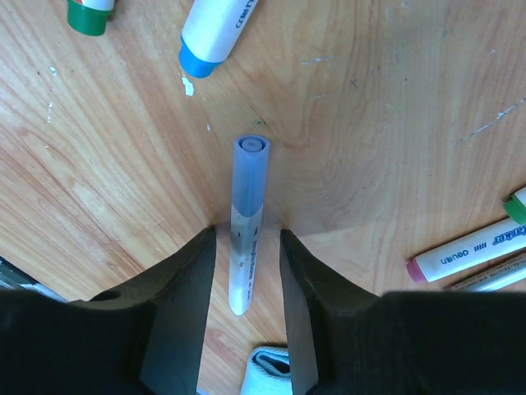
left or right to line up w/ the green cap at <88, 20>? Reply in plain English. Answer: With respect to the fingers, the green cap at <88, 20> is located on the left.
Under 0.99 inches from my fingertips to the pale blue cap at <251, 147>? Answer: no
